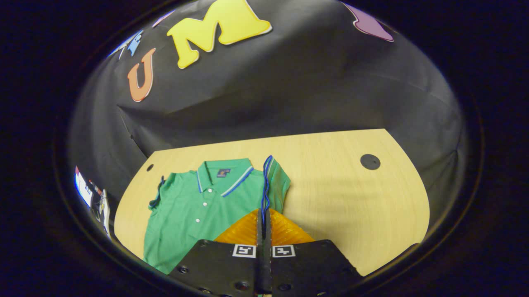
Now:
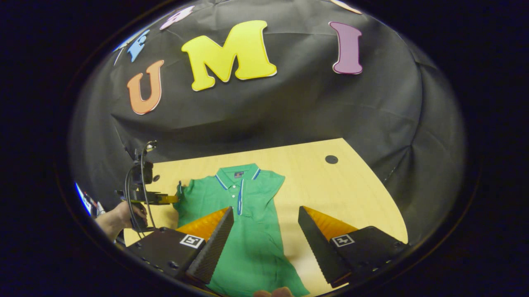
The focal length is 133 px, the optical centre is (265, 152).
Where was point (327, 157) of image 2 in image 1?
[363, 158]
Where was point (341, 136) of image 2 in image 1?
[382, 126]
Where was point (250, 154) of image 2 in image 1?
[248, 144]
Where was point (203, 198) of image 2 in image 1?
[176, 198]
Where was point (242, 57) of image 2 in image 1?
[225, 21]
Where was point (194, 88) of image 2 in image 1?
[180, 66]
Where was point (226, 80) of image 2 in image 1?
[210, 49]
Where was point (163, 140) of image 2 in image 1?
[164, 126]
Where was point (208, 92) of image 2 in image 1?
[194, 67]
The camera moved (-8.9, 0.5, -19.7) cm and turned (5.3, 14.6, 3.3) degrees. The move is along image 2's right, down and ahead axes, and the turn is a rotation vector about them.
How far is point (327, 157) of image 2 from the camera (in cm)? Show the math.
Match in image 1: (363, 158)
Lens distortion: too large to triangulate
Estimated depth: about 51.4 cm
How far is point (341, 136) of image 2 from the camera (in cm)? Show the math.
Match in image 1: (382, 126)
Lens distortion: too large to triangulate
Estimated depth: about 60.0 cm
